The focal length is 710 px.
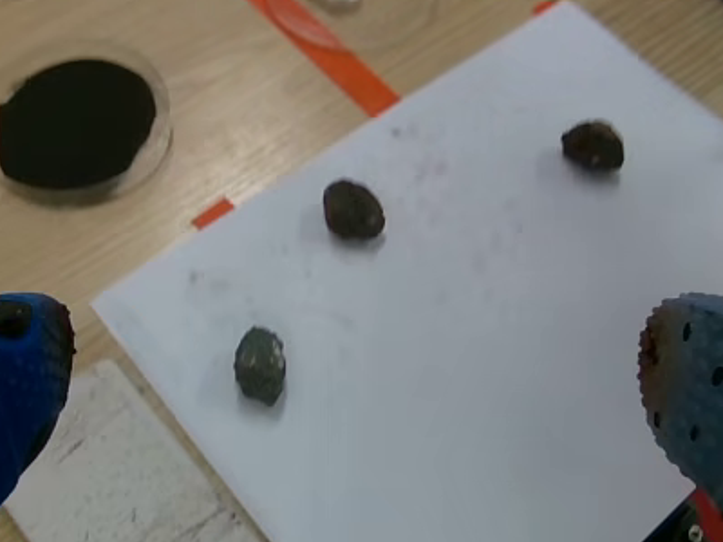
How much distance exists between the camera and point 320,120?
348mm

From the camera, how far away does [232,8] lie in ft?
1.236

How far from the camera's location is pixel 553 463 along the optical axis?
0.277 meters

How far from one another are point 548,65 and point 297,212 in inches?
6.19

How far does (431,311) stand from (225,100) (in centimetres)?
14.4

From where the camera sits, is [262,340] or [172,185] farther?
[172,185]

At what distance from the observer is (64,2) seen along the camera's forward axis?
36.7cm

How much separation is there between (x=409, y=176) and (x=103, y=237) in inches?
5.54

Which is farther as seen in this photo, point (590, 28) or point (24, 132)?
point (590, 28)

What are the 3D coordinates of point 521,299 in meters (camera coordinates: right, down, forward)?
(0.068, 0.012, 0.312)

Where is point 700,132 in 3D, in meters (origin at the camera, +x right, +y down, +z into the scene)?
(0.165, -0.067, 0.369)

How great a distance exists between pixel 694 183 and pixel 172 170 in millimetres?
245

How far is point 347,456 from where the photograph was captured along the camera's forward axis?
0.269 m

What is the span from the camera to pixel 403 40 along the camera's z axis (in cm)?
37.8

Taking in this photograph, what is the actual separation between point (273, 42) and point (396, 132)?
81mm

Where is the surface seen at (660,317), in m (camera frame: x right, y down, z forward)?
(0.044, 0.007, 0.110)

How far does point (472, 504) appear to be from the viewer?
26.6cm

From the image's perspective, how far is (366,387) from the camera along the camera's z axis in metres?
0.284

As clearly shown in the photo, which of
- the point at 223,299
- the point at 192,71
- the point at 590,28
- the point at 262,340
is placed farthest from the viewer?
the point at 590,28

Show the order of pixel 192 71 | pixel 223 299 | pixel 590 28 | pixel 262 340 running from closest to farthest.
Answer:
pixel 262 340 < pixel 223 299 < pixel 192 71 < pixel 590 28

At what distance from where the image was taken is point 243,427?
269 mm

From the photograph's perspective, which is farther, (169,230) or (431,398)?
(169,230)

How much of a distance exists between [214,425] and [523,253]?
0.154 m
